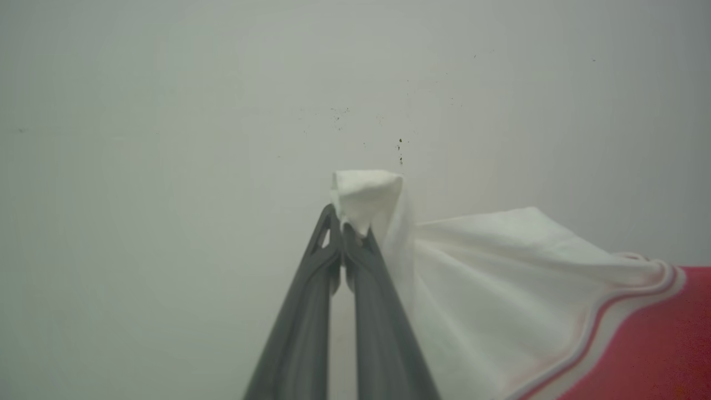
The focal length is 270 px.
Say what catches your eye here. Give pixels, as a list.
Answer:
- pale plain wall [167, 138]
- white sleeve [500, 289]

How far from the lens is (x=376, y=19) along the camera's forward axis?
44.6 centimetres
